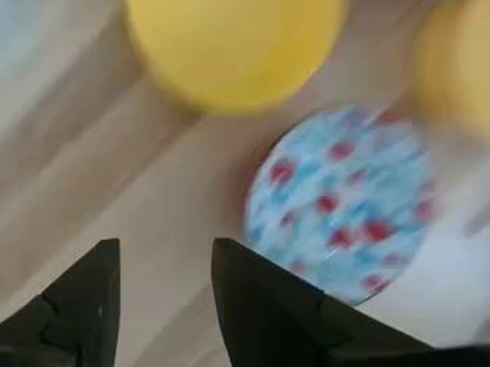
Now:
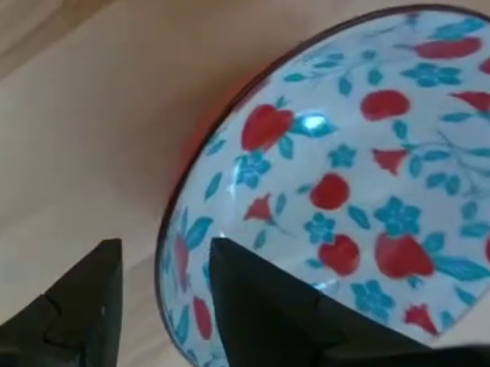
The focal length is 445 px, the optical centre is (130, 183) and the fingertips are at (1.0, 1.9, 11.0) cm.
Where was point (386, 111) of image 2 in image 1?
[344, 153]
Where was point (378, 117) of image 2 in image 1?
[340, 156]
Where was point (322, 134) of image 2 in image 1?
[314, 170]
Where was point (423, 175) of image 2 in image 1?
[374, 182]
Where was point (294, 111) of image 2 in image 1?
[296, 166]
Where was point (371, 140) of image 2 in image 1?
[343, 173]
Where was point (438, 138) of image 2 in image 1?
[374, 162]
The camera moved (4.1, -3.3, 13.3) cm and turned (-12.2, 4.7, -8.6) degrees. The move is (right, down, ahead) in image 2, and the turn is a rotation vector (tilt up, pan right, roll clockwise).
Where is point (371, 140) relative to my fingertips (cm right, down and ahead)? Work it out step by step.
In image 1: (343, 173)
Lens distortion: too large to triangulate
Estimated depth ≈ 14.6 cm
Right of the camera = (x - centre x) · depth / focal length = (371 - 130) · 14.6 / 445 = 7.9 cm
Down from the camera = (y - centre y) · depth / focal length = (140 - 183) · 14.6 / 445 = -1.4 cm
Offset = (right, down, depth) - fingertips = (7.9, -1.4, 14.6) - (1.0, 1.9, 11.0) = (6.9, -3.3, 3.6) cm
Would the fingertips close on that exact spot? no
